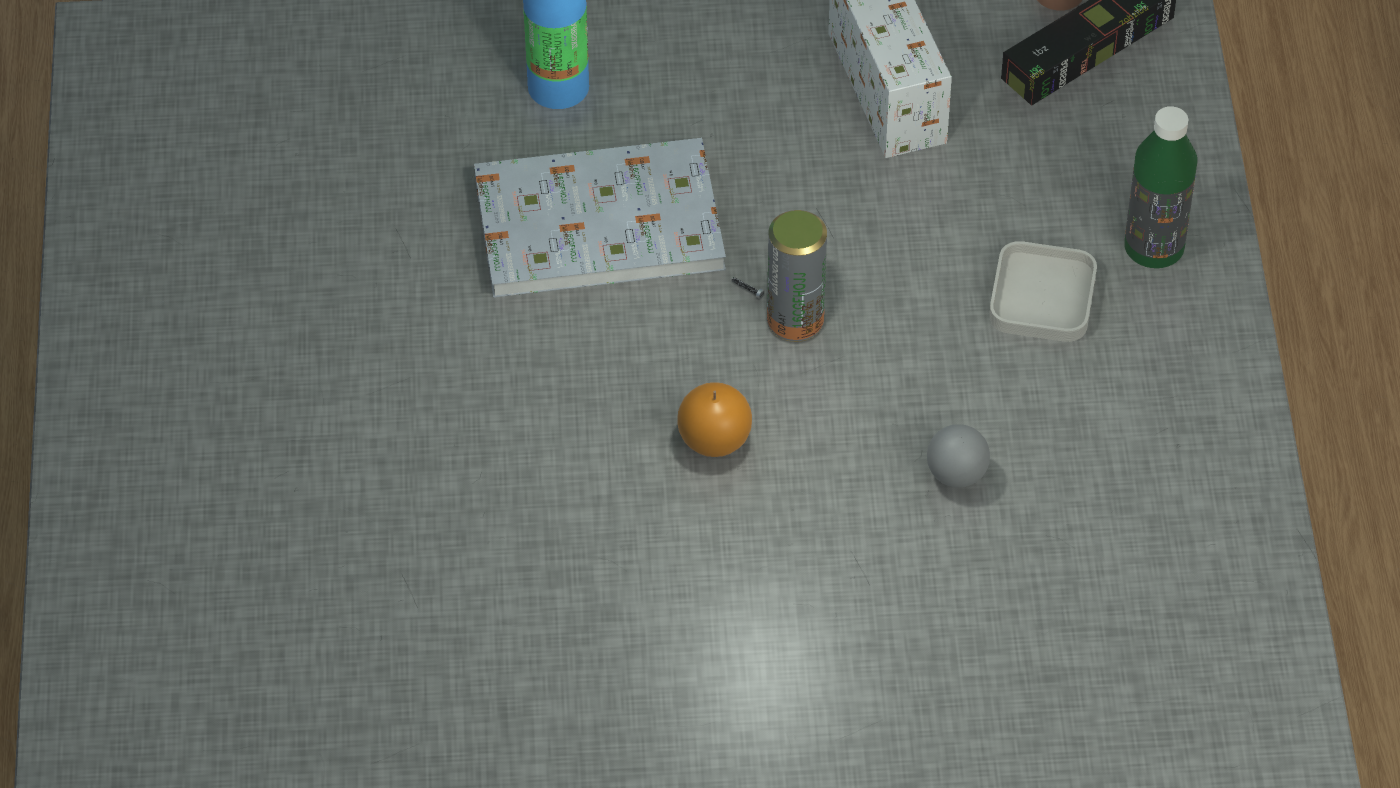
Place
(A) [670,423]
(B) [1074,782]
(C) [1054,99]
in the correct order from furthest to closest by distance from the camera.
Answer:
(C) [1054,99] > (A) [670,423] > (B) [1074,782]

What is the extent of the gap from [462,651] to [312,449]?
10.37 inches

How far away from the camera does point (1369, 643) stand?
171.62 inches

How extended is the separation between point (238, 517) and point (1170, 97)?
1.005 meters

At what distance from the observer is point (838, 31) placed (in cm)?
390.0

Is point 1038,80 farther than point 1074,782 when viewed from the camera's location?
Yes

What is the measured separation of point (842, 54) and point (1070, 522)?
23.03 inches

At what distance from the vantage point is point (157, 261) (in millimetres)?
3768

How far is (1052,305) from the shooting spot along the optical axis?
3.729 metres

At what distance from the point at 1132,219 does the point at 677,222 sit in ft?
1.398

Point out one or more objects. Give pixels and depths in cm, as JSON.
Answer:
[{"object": "book", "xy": [599, 217], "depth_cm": 377.4}, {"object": "can", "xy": [796, 275], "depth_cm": 362.5}]

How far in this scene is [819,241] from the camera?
11.837 feet

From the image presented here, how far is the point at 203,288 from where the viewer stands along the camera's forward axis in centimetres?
374.8

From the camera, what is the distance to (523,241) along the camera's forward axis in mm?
3756

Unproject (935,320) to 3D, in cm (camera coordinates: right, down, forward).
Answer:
(21.9, -6.8, 372.2)

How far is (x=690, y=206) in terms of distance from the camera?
12.407 ft

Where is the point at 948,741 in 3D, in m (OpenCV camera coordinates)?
(0.214, 0.299, 3.440)

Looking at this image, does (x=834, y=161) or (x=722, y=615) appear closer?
(x=722, y=615)
